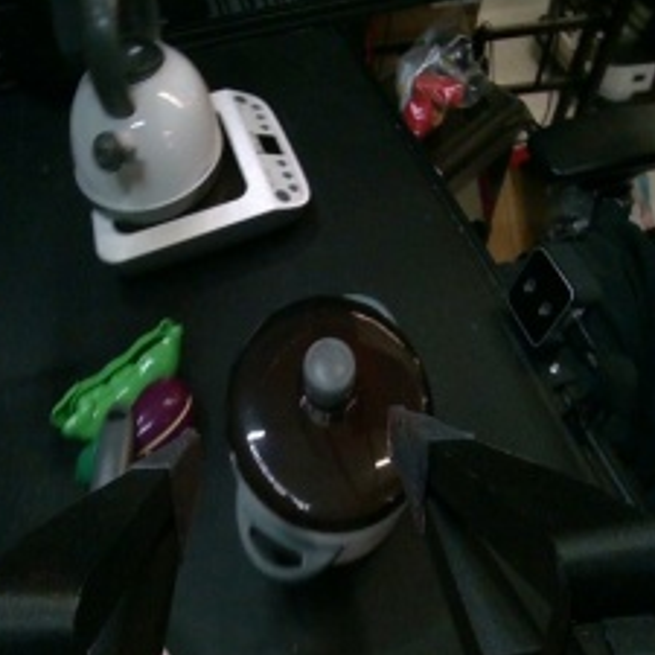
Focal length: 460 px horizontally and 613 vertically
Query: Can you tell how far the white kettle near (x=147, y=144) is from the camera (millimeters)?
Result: Approx. 353 mm
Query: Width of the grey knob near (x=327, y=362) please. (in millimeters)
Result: Approx. 26 mm
